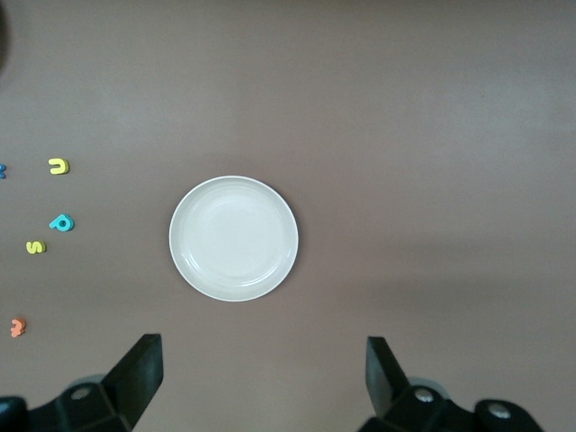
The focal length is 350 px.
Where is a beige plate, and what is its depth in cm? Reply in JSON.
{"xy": [234, 237], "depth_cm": 55.6}
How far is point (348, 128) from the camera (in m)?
0.533
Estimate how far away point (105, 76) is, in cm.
52.4
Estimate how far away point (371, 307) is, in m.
0.574
